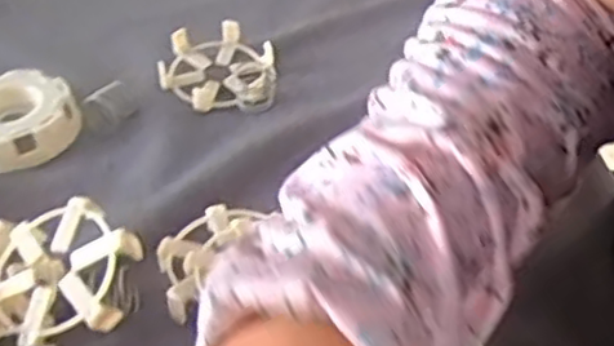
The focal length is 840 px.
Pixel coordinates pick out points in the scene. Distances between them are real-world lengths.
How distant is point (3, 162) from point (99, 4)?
0.180 m

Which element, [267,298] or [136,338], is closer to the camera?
[267,298]

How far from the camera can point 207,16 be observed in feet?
1.817

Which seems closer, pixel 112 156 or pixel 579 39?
pixel 579 39

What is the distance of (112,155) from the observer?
0.455m

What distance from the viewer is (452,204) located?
0.884 ft

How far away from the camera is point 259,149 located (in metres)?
0.433

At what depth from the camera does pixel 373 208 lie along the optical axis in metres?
0.260

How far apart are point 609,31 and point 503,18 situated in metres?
0.052

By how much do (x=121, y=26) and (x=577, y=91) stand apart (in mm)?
343

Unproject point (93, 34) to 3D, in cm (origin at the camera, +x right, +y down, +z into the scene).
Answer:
(-14.1, -9.2, 56.0)

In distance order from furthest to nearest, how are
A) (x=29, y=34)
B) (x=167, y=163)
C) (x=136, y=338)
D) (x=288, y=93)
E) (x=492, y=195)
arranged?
(x=29, y=34) > (x=288, y=93) > (x=167, y=163) > (x=136, y=338) > (x=492, y=195)

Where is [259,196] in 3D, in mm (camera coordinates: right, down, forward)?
(-23, 11, 407)

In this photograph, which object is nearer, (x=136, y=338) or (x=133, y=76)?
(x=136, y=338)

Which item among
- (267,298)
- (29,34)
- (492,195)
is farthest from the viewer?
(29,34)

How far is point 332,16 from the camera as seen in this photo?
0.540 metres

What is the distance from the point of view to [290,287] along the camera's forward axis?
22.9 centimetres

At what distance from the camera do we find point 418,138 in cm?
27.6

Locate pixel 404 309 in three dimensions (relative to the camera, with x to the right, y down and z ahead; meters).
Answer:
(0.027, 0.038, 0.232)

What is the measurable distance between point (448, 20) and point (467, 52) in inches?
0.97

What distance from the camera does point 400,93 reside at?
29.7cm

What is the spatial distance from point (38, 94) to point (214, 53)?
0.104 meters

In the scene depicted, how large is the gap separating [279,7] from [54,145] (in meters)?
0.181
